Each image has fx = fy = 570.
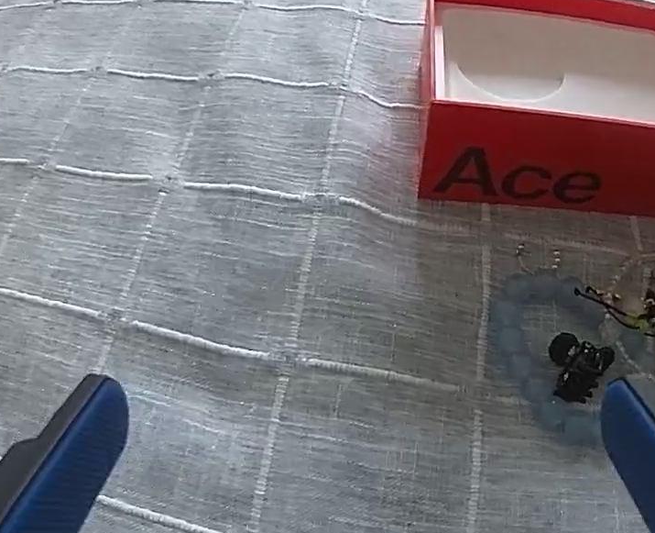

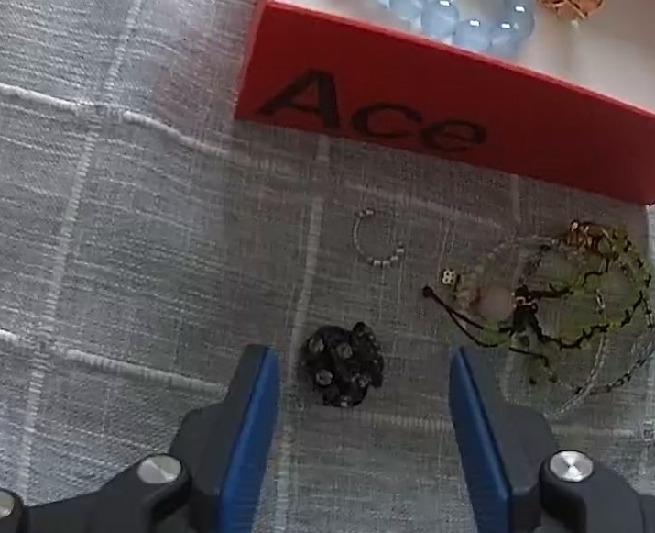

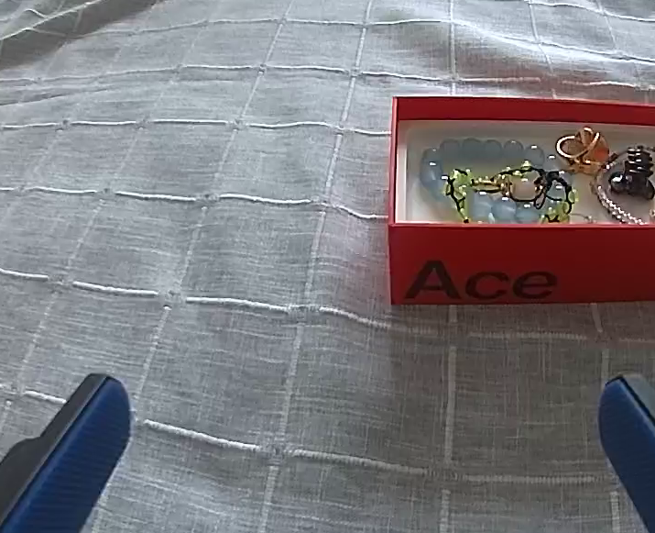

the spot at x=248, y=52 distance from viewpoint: 16.7 inches
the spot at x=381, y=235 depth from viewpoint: 11.7 inches
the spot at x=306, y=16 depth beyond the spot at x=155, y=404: 8.0 inches
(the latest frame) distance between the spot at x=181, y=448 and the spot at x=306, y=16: 14.5 inches
